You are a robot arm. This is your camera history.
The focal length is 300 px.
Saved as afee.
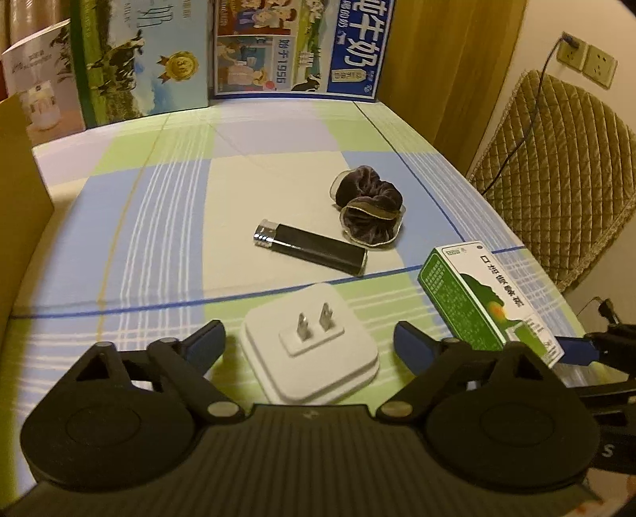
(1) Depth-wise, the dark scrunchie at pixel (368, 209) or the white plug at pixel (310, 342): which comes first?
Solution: the white plug
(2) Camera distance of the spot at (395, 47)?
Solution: 49.0 cm
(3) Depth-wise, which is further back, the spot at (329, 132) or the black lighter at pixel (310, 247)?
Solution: the spot at (329, 132)
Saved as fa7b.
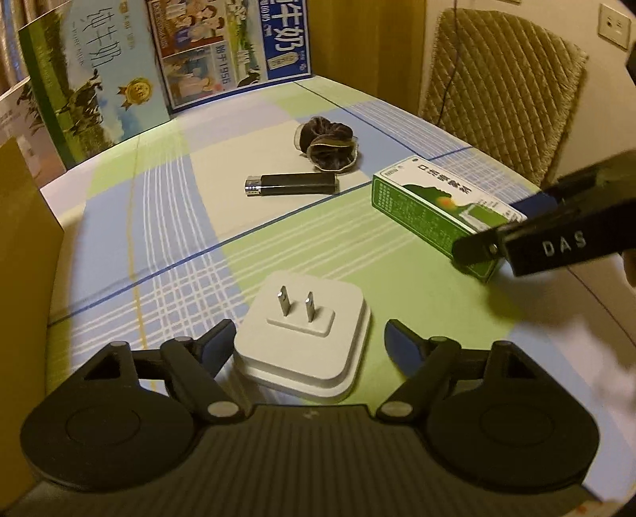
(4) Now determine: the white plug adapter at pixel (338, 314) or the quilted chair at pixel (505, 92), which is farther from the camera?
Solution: the quilted chair
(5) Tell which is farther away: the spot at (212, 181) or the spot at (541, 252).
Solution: the spot at (212, 181)
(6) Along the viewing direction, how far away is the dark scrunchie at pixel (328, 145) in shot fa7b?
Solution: 25.8 cm
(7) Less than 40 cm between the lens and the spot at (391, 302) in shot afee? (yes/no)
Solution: yes
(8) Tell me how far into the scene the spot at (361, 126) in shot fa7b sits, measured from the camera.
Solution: 34.5 cm
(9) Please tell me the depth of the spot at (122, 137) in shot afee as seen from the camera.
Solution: 31.6 cm
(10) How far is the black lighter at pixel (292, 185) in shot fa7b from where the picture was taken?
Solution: 25.1 cm
